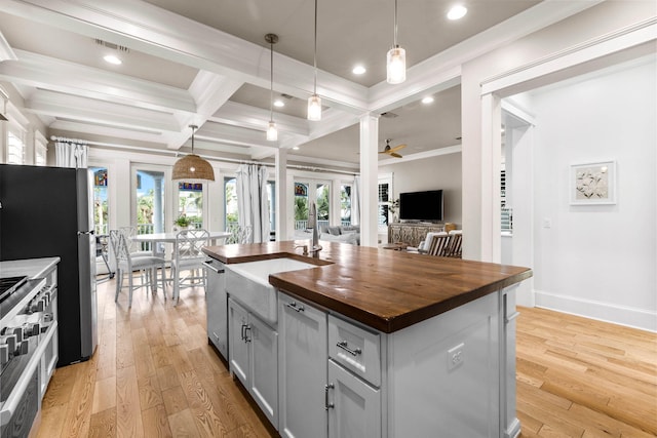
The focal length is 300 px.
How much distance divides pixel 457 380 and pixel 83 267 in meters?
2.72

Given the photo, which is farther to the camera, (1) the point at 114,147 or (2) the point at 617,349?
(1) the point at 114,147

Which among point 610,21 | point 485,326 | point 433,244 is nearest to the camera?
point 485,326

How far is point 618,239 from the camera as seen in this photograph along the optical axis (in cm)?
317

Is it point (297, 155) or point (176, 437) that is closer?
point (176, 437)

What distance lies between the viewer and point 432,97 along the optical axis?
4.03 m

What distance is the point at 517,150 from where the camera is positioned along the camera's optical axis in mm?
3809

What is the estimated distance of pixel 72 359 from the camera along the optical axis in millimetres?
2355

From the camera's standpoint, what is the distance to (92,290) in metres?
2.46

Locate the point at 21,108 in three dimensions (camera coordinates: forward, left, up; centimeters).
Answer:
(371, 385, 139)

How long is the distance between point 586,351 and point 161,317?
4.25 meters

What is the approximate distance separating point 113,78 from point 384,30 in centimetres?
303

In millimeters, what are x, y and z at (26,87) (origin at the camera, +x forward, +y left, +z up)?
(3578, 3646, 1585)

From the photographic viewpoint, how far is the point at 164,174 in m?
6.22

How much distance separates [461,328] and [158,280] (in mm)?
4682

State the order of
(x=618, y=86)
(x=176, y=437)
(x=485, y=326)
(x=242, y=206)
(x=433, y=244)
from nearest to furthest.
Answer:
(x=485, y=326), (x=176, y=437), (x=618, y=86), (x=433, y=244), (x=242, y=206)

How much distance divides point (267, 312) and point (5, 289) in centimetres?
117

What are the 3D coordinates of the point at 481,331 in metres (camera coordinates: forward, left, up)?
(1.30, -0.67, -0.50)

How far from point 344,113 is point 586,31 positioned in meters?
2.78

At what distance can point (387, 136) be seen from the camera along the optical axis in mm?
6176

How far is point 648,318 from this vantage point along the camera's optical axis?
9.79ft

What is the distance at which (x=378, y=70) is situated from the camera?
3264mm

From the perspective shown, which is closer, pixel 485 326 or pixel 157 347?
pixel 485 326
